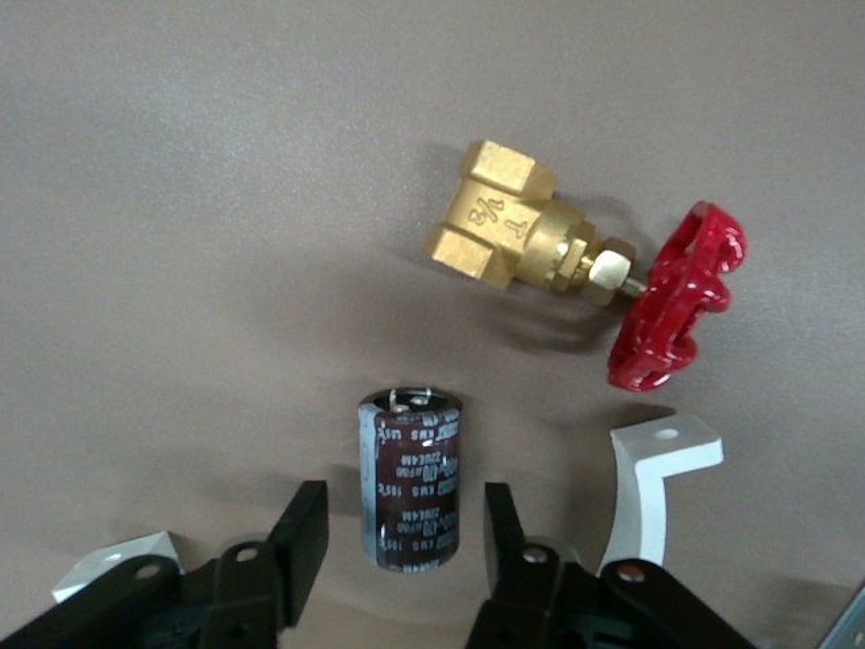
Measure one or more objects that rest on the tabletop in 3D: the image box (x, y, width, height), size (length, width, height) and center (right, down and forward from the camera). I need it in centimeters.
- brass valve: [426, 141, 220, 165]; [5.5, 3.4, 2.7]; [2.9, -2.5, 14.5] cm
- brown cylindrical capacitor: [358, 388, 104, 184]; [4.6, 2.8, 2.7]; [-0.7, 4.4, 15.6] cm

